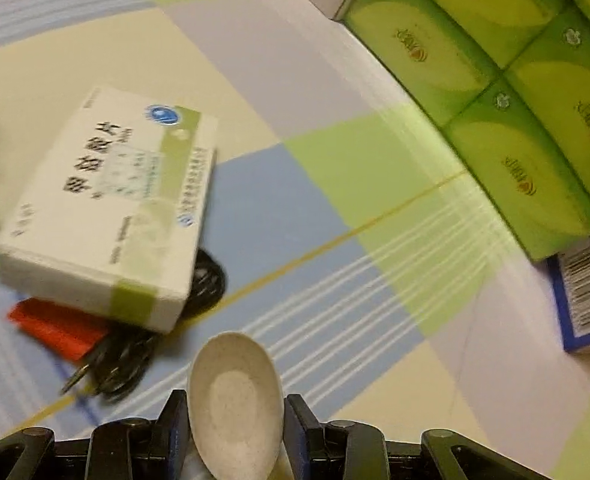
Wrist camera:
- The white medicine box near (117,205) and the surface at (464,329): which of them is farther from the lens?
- That's the surface at (464,329).
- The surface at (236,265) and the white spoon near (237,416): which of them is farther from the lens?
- That's the surface at (236,265).
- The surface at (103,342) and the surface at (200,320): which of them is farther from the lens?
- That's the surface at (200,320).
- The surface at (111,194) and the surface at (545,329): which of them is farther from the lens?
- That's the surface at (545,329).
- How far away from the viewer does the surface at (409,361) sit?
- Roughly 22.4 centimetres.
